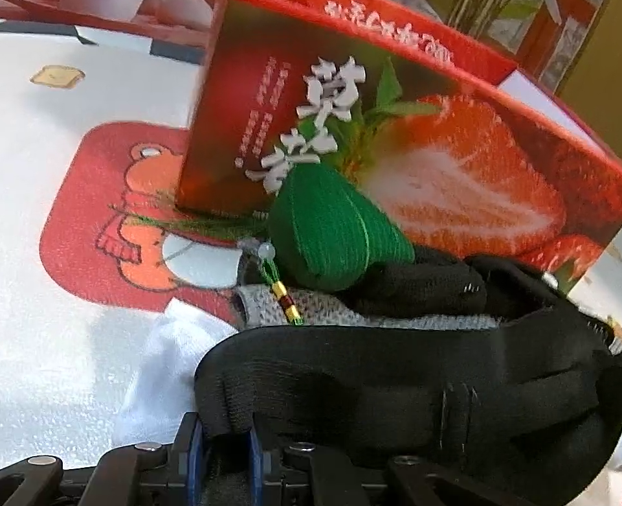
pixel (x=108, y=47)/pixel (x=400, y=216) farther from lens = Pixel (x=108, y=47).
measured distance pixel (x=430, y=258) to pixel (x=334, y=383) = 11.4 centimeters.
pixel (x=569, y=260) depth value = 32.1 centimeters.
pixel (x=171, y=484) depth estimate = 8.6 centimeters.
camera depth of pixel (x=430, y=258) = 23.8 centimeters.
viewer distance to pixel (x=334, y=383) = 14.3 centimeters.
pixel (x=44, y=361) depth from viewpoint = 16.6 centimeters.
